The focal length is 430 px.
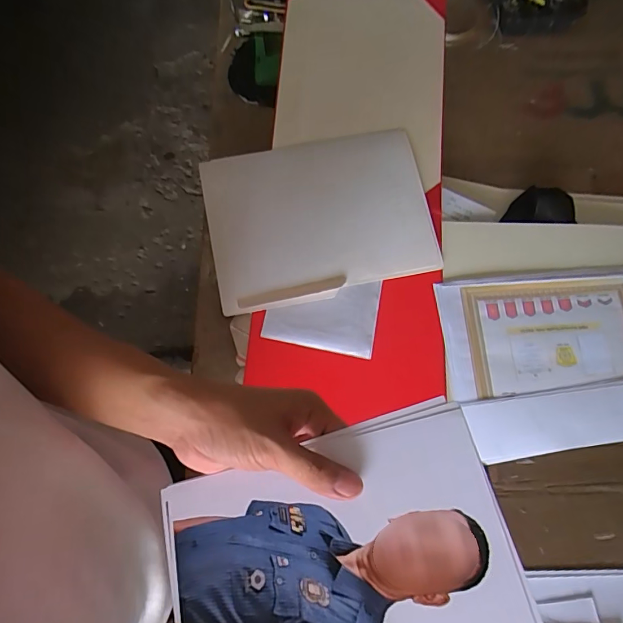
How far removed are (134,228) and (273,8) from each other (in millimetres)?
933

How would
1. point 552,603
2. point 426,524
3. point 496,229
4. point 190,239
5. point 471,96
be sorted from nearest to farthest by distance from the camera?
point 426,524 < point 552,603 < point 496,229 < point 471,96 < point 190,239

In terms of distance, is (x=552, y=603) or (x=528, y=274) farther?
(x=528, y=274)

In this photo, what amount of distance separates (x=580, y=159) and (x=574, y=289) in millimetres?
283

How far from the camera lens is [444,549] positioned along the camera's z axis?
0.25 metres

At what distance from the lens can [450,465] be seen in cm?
26.2

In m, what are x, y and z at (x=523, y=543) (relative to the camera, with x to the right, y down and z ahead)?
(0.258, 0.282, 0.525)

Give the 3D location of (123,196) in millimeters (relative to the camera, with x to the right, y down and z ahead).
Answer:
(-682, -417, 1570)

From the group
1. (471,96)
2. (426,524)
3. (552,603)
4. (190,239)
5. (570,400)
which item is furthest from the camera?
(190,239)

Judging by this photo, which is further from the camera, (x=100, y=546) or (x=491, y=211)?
(x=491, y=211)

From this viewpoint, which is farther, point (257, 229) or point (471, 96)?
point (471, 96)

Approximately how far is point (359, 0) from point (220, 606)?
767mm

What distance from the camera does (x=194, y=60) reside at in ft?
5.87

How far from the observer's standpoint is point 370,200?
2.073ft

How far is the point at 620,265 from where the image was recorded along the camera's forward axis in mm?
630

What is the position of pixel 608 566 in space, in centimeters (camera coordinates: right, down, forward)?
(35.5, 30.5, 51.7)

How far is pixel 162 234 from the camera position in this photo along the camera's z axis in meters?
1.53

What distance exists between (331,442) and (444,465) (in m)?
0.07

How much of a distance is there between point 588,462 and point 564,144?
0.54m

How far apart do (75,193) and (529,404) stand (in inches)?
62.41

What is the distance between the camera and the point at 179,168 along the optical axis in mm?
1607

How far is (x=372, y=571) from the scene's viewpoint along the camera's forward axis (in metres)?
0.25

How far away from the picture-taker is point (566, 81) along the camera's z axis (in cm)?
81.7
